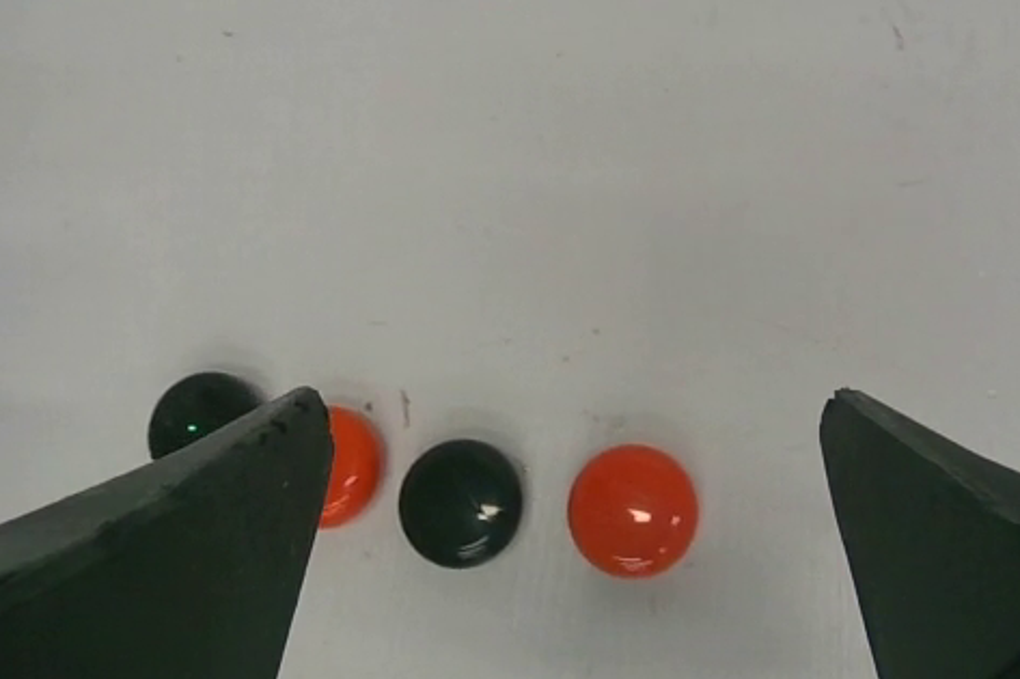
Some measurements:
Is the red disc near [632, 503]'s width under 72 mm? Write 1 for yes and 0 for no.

1

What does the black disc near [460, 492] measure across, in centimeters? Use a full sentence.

The span of the black disc near [460, 492] from edge to edge is 4.8 cm.

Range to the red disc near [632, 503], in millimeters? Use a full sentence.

The range from the camera to the red disc near [632, 503] is 308 mm.

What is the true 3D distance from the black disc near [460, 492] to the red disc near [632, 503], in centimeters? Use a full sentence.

A string stretched from the black disc near [460, 492] to the red disc near [632, 503] would measure 6.6 cm.

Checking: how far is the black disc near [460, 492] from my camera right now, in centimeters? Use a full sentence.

The range from the camera to the black disc near [460, 492] is 31.9 cm.

